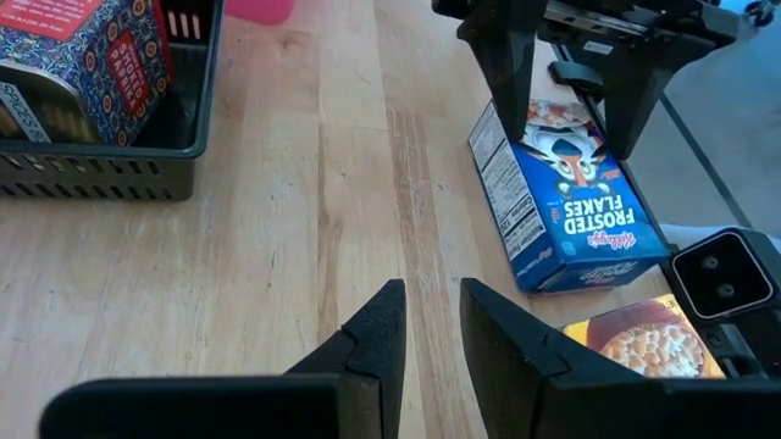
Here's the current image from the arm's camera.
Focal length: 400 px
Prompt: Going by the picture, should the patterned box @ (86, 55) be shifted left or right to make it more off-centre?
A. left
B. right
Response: A. left

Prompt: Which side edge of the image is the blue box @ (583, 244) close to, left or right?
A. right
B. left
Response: A. right

